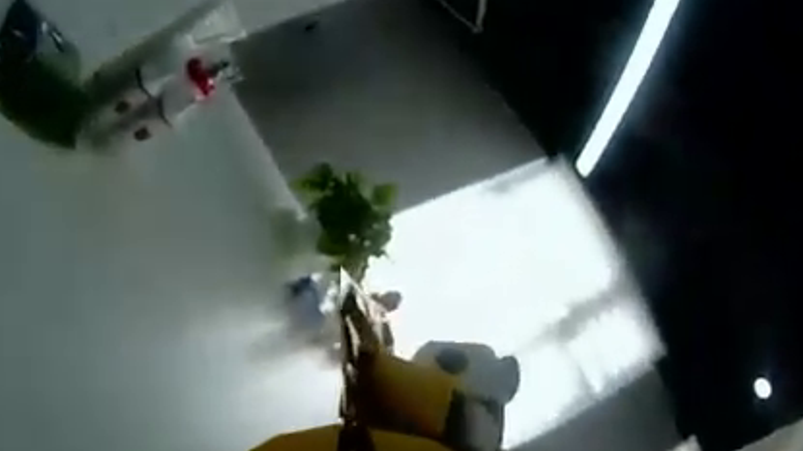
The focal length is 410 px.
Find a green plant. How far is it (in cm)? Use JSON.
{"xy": [351, 210], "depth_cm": 126.1}
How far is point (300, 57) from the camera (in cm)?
321.1
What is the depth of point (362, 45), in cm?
321.1
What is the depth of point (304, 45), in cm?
324.9
